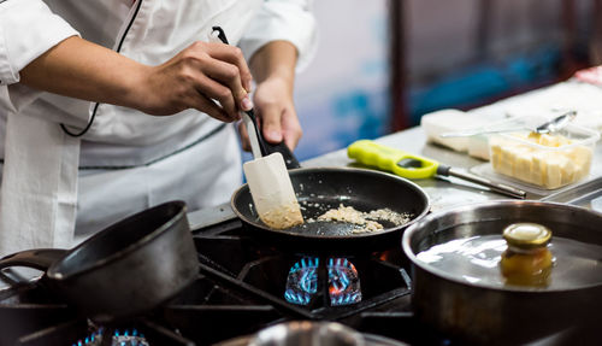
(1) Say the depth of the plastic container at [543, 154]. Measure in feet. Write numbers in words.
Solution: five feet
